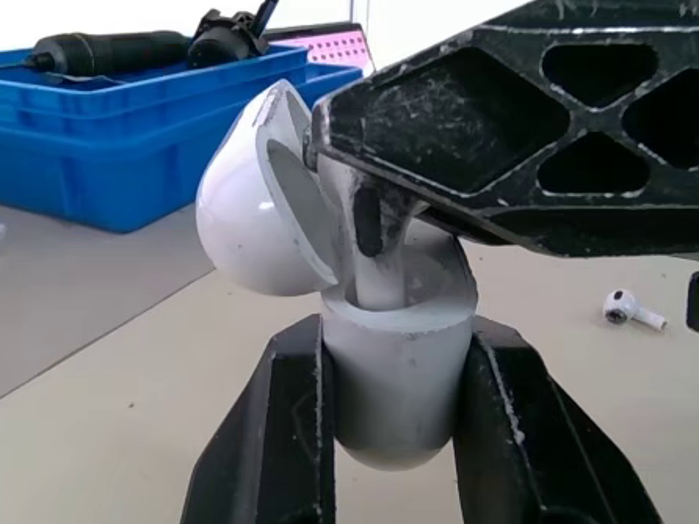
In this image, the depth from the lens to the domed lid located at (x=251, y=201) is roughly 64 mm.
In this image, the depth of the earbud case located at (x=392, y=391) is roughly 75 mm.
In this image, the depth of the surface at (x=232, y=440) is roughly 67 mm.
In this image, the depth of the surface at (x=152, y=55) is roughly 572 mm.
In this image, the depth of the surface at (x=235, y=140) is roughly 69 mm.
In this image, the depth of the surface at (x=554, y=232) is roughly 63 mm.
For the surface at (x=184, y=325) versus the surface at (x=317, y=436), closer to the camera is the surface at (x=317, y=436).
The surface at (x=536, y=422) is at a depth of 66 mm.
